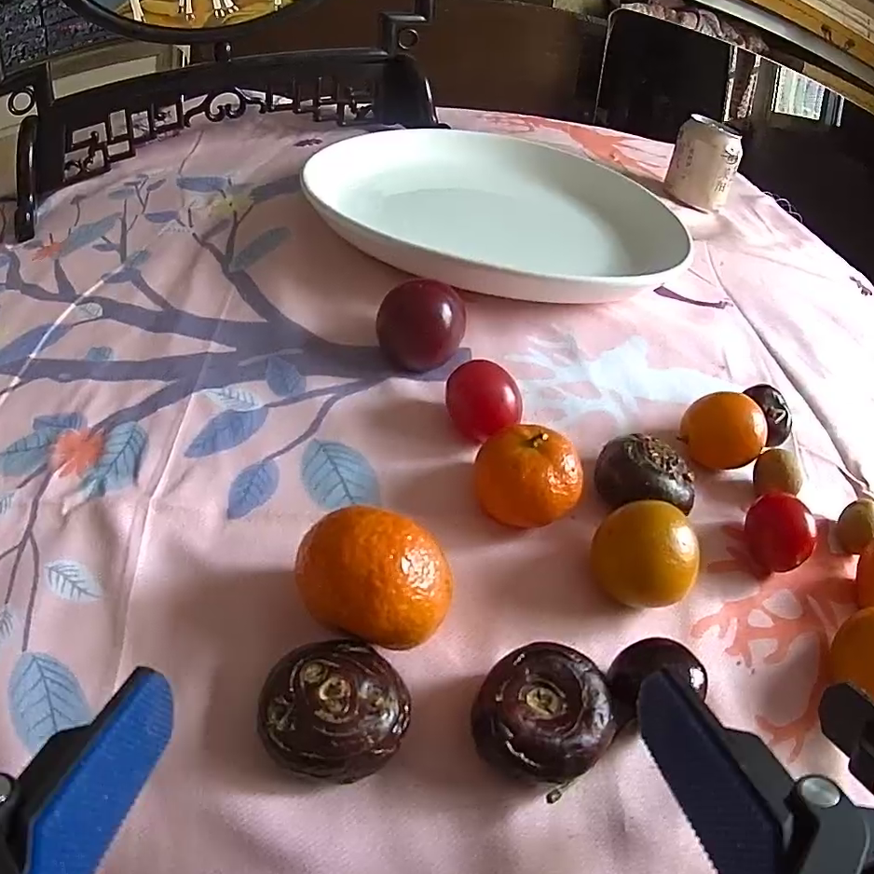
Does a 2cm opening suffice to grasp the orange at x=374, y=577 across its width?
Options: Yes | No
No
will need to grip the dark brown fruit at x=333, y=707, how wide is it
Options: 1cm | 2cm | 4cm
4cm
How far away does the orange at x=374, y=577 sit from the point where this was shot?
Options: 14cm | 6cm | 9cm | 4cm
14cm
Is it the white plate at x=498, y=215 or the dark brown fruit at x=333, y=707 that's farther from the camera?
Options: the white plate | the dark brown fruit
the white plate
